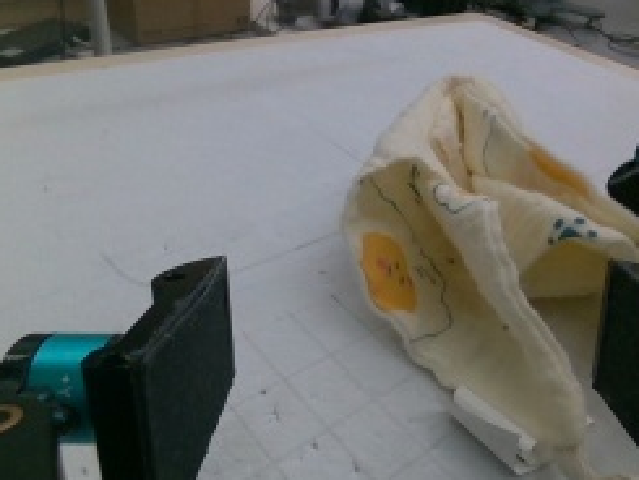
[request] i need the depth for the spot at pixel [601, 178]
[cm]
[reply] 32.6 cm
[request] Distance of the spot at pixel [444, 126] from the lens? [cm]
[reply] 23.2 cm
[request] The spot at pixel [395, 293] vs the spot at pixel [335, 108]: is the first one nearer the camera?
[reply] yes
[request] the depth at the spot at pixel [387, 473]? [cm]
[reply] 16.2 cm
